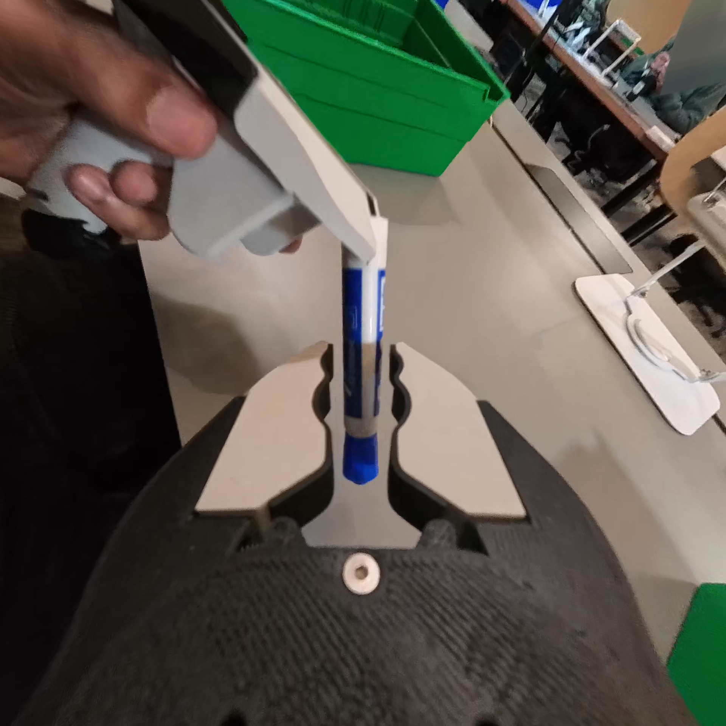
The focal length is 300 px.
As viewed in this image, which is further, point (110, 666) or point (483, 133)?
point (483, 133)

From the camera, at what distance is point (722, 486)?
336 millimetres

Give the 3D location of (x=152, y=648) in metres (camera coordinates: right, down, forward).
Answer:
(-0.029, 0.039, 0.042)

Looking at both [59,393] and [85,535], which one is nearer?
[85,535]

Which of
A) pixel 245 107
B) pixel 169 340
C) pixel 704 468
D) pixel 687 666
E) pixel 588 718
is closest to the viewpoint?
pixel 588 718

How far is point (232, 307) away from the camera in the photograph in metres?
0.20

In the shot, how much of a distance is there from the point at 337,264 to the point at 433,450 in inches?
8.44

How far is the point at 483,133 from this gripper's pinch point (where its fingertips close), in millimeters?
595

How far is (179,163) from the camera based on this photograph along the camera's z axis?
99 mm

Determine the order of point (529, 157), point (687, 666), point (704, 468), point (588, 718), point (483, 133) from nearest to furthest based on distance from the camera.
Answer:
point (588, 718) → point (687, 666) → point (704, 468) → point (483, 133) → point (529, 157)

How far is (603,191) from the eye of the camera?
3.08 metres

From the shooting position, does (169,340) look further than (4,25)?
Yes

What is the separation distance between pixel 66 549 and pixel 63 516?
0.062 feet

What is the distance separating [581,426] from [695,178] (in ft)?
0.88

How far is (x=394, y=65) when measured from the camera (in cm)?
25.0

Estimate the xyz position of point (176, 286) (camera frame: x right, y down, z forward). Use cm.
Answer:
(-12.0, -4.9, 19.5)

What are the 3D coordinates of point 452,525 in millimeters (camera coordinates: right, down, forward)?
(19, 34, 64)

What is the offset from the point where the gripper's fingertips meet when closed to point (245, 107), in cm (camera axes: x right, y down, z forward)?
(-3.2, -6.3, -6.3)

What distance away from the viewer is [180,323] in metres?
0.19

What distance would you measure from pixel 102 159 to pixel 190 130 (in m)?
0.06

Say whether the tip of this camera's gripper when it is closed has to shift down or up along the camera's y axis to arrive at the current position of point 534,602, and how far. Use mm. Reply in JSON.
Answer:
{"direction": "down", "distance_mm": 44}

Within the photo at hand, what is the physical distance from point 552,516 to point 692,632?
0.30 metres

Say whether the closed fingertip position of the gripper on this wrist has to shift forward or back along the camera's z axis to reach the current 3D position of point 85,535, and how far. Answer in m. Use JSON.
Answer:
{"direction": "forward", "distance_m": 0.037}

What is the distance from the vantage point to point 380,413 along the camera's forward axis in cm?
21.2

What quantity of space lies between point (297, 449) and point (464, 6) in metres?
3.01

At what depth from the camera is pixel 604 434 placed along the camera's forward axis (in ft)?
0.98

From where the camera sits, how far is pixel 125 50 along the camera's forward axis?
0.09m
